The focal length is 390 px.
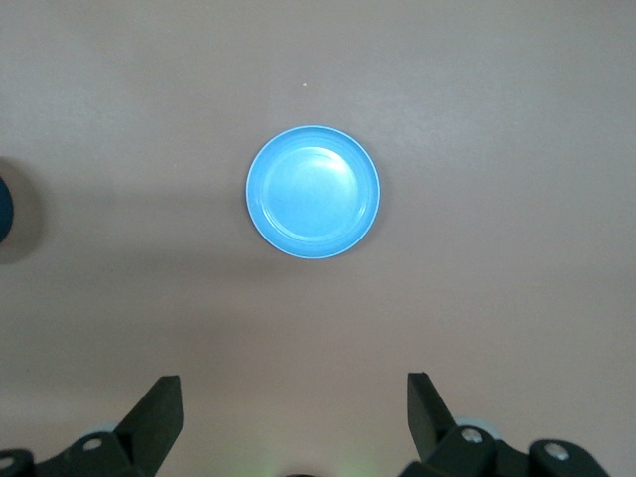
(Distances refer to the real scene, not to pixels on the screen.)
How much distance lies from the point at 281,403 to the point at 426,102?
546 millimetres

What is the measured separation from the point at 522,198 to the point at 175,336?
59.9 cm

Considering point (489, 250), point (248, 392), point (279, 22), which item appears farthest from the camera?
point (248, 392)

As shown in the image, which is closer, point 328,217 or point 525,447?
point 328,217

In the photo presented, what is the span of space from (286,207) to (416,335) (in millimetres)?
299

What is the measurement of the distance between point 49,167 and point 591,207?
0.835 metres

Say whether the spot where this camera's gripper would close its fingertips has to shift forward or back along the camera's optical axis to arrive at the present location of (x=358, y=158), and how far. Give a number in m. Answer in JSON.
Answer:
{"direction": "forward", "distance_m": 0.397}

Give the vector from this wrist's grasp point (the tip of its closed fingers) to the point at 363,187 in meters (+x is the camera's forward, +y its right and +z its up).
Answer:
(0.408, 0.074, 0.138)

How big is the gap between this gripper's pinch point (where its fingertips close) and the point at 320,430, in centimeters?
58.7

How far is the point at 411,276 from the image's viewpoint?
0.611 meters

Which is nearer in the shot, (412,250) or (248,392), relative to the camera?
(412,250)

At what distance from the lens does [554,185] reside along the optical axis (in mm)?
571

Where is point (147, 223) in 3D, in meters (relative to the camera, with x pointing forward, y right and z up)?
(0.607, -0.274, 0.027)

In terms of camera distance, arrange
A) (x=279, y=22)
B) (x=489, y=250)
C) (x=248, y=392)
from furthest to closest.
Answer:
1. (x=248, y=392)
2. (x=489, y=250)
3. (x=279, y=22)

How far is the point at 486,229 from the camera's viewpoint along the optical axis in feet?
1.936

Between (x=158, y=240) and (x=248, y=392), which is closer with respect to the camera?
(x=158, y=240)

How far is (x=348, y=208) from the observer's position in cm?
58.1

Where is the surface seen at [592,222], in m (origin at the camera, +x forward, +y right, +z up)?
(0.581, 0.415, 0.027)

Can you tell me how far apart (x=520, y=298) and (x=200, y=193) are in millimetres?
533

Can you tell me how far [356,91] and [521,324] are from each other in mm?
451

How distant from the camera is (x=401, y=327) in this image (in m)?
0.631

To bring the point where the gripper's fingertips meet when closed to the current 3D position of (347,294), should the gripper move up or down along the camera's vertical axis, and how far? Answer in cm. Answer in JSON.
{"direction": "down", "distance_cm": 2.8}

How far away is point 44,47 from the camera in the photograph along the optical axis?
554 mm

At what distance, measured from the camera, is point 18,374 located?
0.675 metres

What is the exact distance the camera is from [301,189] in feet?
1.899

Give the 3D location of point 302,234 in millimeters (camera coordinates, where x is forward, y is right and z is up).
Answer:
(593, -28, 9)

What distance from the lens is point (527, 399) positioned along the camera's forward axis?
0.652 metres
